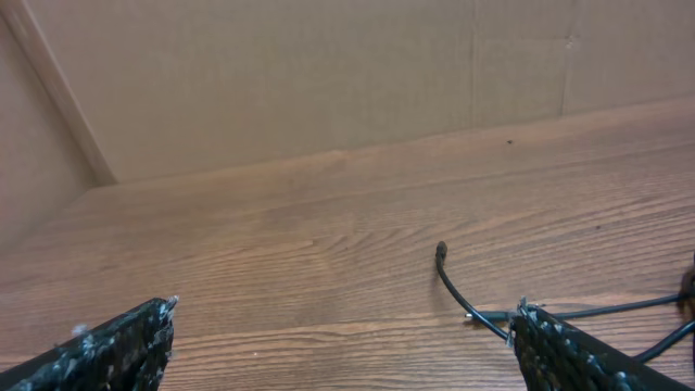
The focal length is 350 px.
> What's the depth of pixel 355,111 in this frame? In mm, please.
592 millimeters.
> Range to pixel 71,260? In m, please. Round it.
I'd estimate 0.46 meters.
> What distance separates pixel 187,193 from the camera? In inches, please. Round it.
I'd say 23 inches.
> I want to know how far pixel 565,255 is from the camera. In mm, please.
Close to 320 millimeters.
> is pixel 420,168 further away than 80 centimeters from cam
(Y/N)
N
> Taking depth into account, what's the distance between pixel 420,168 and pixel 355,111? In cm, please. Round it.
They're about 16 centimeters apart.
